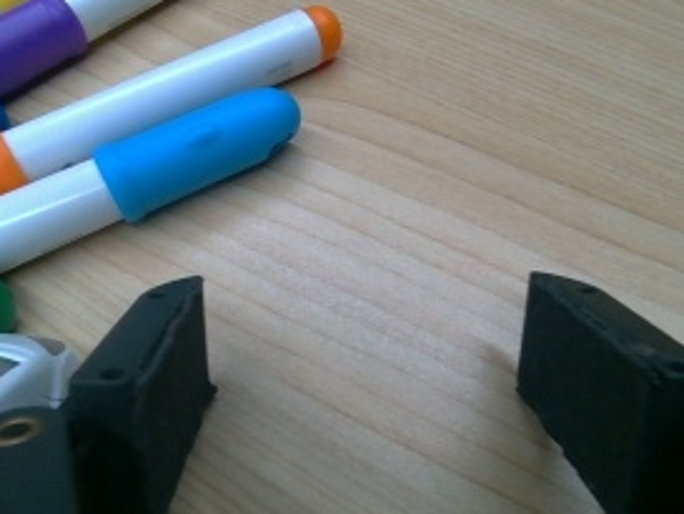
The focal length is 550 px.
Q: Measured from the camera, is the spot at (482, 482) farther than the spot at (647, 56)?
[A] Yes
[B] No
A: [B] No
Q: Estimate how far from the lens the spot at (8, 337) is.
[A] 0.170 m
[B] 0.093 m
A: [B] 0.093 m
Q: Please identify which of the spot at (354, 452) and the spot at (474, 216) is nearest the camera.
[A] the spot at (474, 216)
[B] the spot at (354, 452)
A: [B] the spot at (354, 452)
Q: For this image, determine the depth of the spot at (219, 277).
[A] 0.258 m
[B] 0.119 m
[C] 0.055 m
[D] 0.560 m
A: [B] 0.119 m
